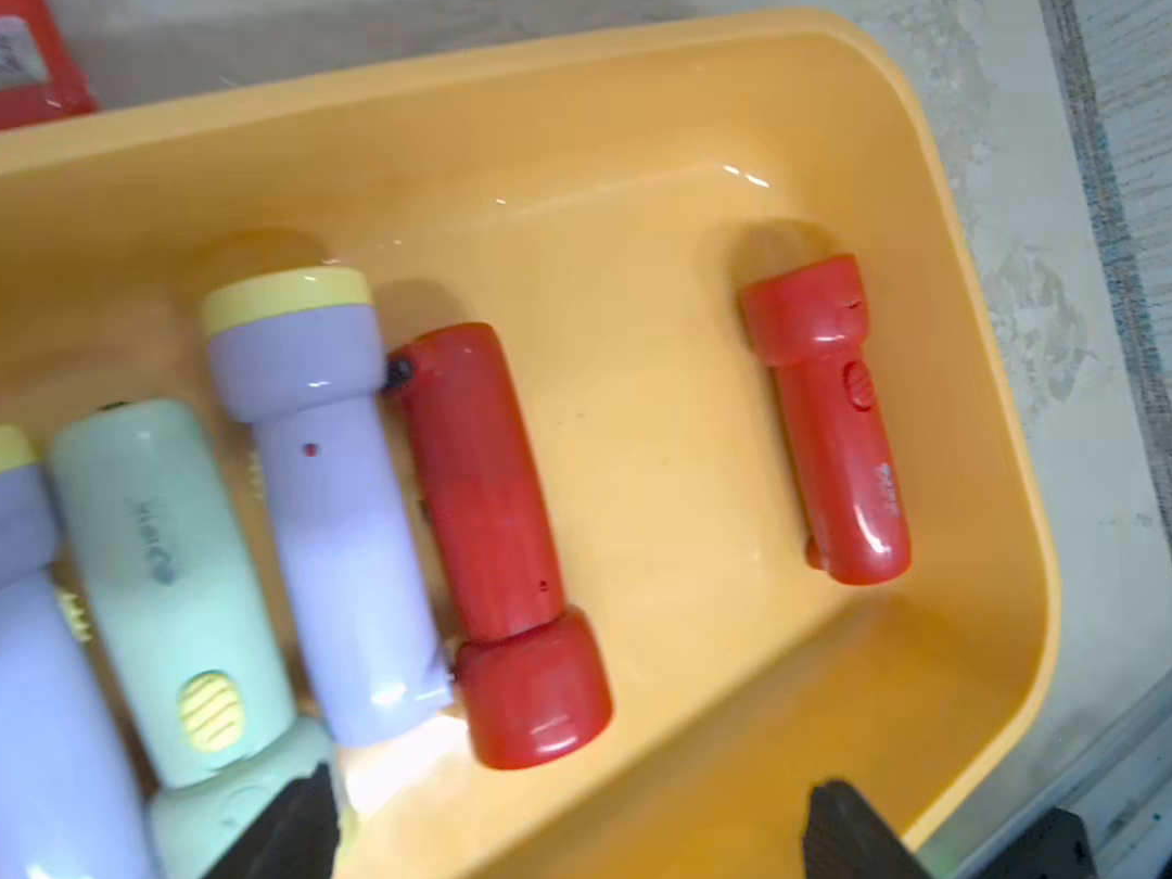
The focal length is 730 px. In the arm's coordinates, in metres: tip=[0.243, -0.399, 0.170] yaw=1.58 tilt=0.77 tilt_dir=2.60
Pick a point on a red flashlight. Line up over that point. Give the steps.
Red flashlight: at (534, 686)
Going straight down, the gripper lands at: (391, 683)
Error right in the picture ≈ 0.038 m
Error up in the picture ≈ -0.003 m
Picture right, in the arm's axes = (cos(yaw), sin(yaw)) = (cos(1.58), sin(1.58)) = (-0.009, 1.000)
Picture up, in the arm's axes = (-sin(yaw), cos(yaw)) = (-1.000, -0.009)
Move = error right · picture right + error up · picture up = 0.038 · (-0.009, 1.000) + (-0.003) · (-1.000, -0.009) = (0.003, 0.038) m
Target = tip + move = (0.243, -0.399) + (0.003, 0.038) = (0.246, -0.361) m
Distance to move = √(0.003² + 0.038²) = 0.038 m
Lined up before moving (within 0.02 m)? 0.038 ≥ 0.02, so no
